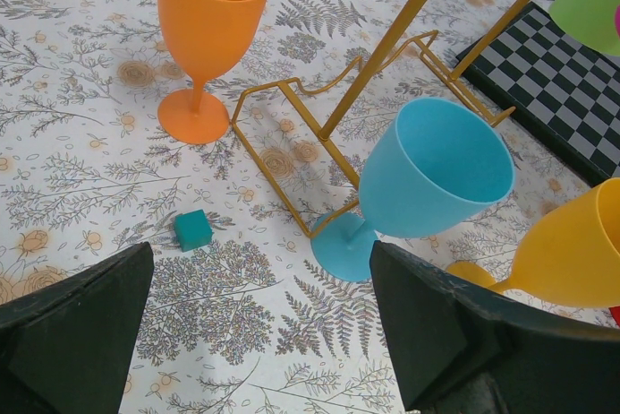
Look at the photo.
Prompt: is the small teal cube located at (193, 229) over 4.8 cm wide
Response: nope

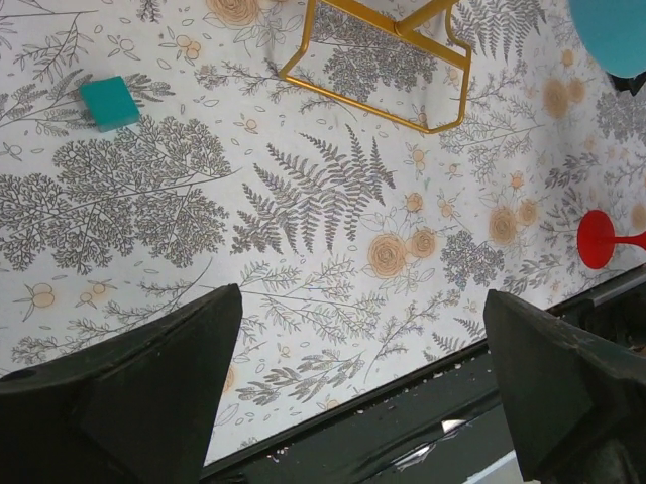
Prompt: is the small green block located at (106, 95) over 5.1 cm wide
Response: nope

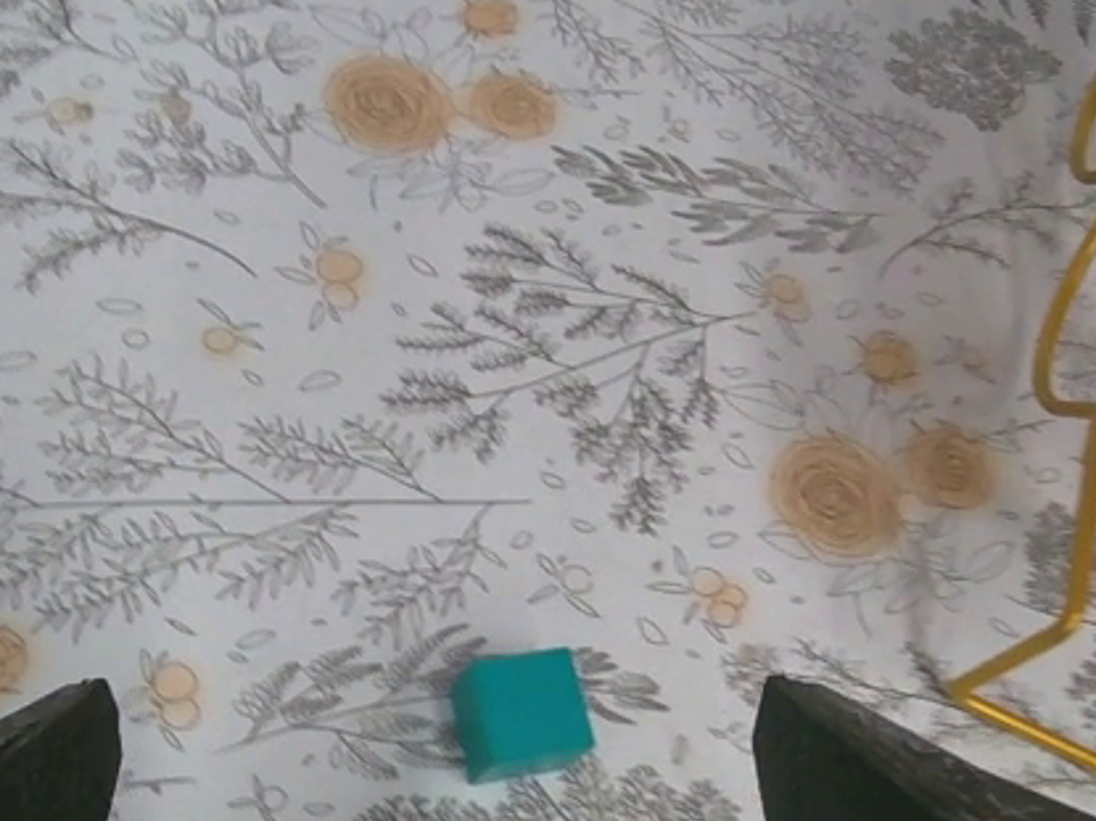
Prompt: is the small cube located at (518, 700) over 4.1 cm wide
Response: nope

